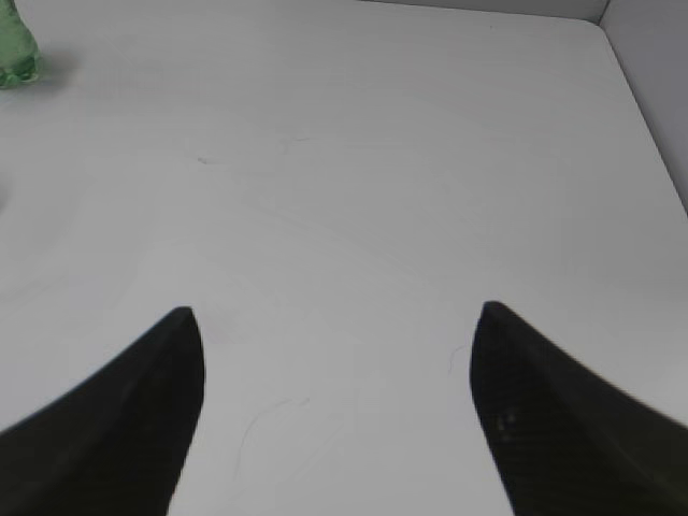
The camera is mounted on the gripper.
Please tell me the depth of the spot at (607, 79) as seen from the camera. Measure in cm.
53.9 centimetres.
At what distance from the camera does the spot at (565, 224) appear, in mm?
418 millimetres from the camera.
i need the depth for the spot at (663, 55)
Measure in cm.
It's 48.9 centimetres away.
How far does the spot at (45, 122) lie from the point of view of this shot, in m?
0.467 metres or so.
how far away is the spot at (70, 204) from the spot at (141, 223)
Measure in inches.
roughly 2.4 inches
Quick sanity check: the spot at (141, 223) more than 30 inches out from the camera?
no
